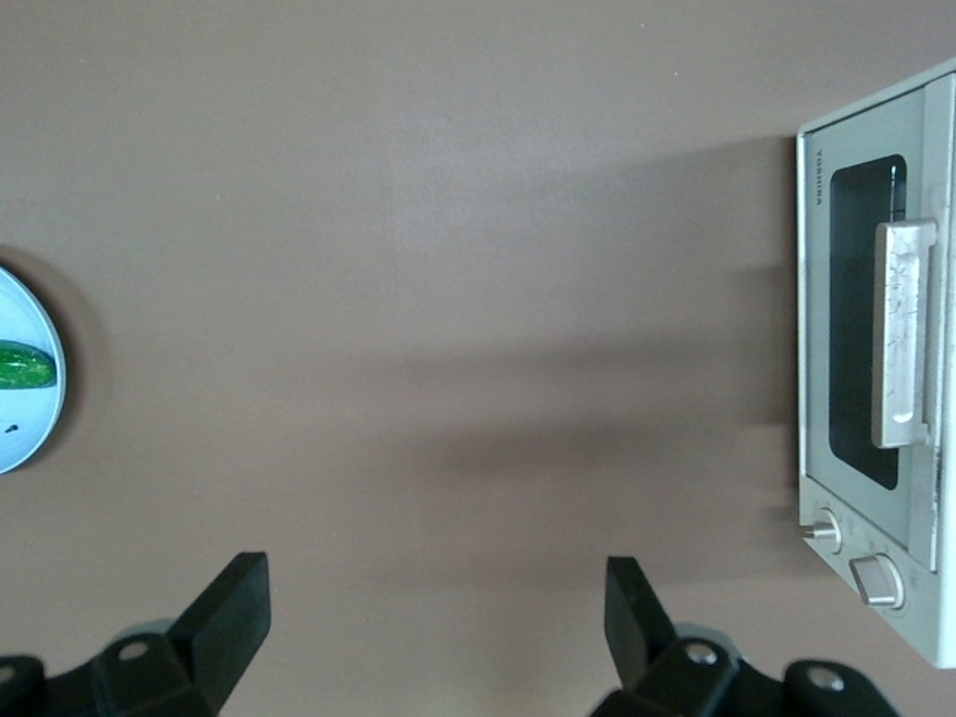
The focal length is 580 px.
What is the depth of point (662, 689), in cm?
8.5
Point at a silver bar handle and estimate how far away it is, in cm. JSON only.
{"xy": [904, 242], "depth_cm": 32.2}
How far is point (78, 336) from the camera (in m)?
0.550
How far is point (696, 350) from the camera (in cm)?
53.0
